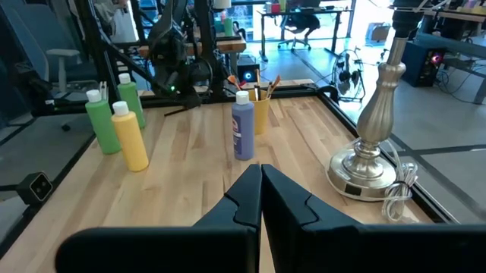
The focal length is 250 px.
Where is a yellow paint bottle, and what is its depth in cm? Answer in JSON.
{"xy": [124, 118], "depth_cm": 50.2}
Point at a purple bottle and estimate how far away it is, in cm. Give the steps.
Location: (244, 107)
Opposite edges: (232, 125), (254, 125)
Apparent size = 254 - 232 = 22 px
Real size ~ 4.7 cm
Depth = focal length * real size / apparent size = 250 * 4.7 / 22 = 53.4 cm
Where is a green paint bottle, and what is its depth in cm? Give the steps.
Location: (96, 105)
Opposite edges: (91, 90), (113, 153)
Apparent size = sqrt((113 - 91)**2 + (153 - 90)**2) = 67 px
Real size ~ 16.5 cm
Depth = focal length * real size / apparent size = 250 * 16.5 / 67 = 61.6 cm
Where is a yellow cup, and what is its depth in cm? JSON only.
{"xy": [262, 105], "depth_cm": 64.1}
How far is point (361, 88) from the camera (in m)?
2.678
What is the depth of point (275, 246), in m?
0.083
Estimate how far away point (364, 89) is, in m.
2.816
